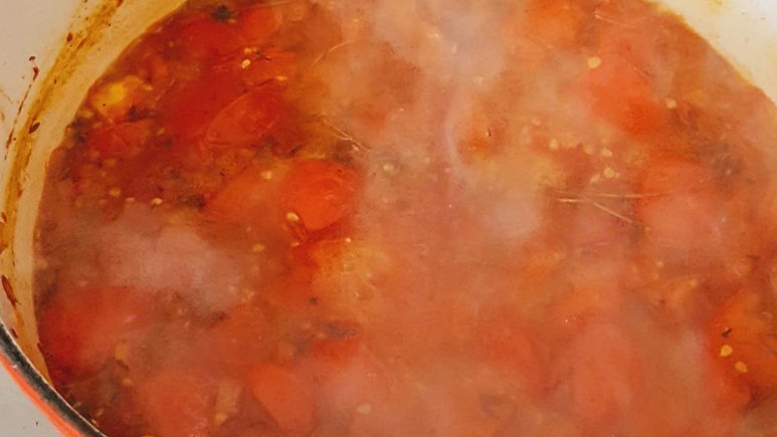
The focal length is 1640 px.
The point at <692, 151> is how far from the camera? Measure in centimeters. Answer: I'd say 56.6 centimeters.
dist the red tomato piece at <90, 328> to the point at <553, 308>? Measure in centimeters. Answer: That's roughly 14.3 centimeters.
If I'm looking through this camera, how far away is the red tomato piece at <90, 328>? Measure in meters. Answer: Maybe 0.503 meters.
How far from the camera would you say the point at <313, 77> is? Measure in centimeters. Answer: I'd estimate 58.0 centimeters.
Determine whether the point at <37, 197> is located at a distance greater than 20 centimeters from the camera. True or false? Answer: true
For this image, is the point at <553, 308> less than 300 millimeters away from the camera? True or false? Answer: false
